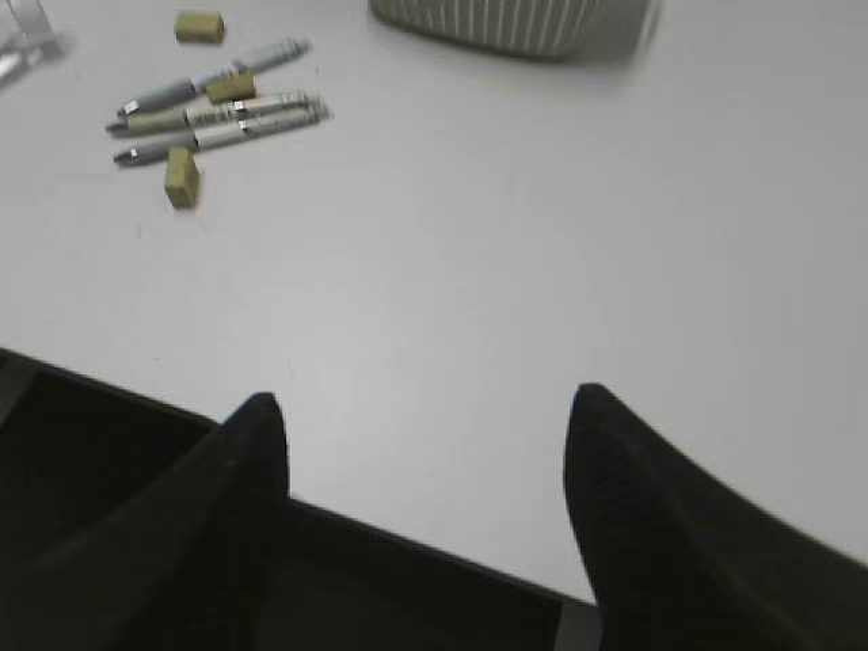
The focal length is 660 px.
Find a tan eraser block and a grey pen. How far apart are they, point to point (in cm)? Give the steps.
Tan eraser block: at (182, 175), depth ≈ 41.1 cm
Grey pen: at (261, 60), depth ≈ 48.9 cm
Difference in the image plane ≈ 10.2 cm
Depth difference = 48.9 - 41.1 = 7.8 cm
Straight-line distance = sqrt(difference in the image plane^2 + depth difference^2) = sqrt(10.2^2 + 7.8^2) = 12.8 cm
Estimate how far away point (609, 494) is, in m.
0.099
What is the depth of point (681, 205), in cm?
42.9
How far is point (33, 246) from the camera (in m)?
0.412
